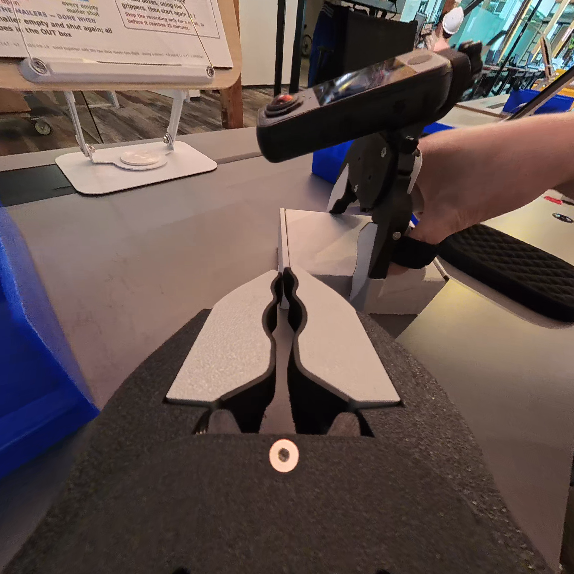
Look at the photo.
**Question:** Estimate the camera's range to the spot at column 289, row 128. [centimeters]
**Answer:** 14.2 centimeters.

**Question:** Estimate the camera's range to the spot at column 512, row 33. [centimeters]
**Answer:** 420.3 centimeters.

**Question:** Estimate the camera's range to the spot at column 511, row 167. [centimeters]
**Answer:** 15.9 centimeters.

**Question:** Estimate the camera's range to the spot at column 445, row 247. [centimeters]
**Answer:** 33.3 centimeters.

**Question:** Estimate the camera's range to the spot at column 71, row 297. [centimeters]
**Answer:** 22.7 centimeters.

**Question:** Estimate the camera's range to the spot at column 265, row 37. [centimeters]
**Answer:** 423.9 centimeters.

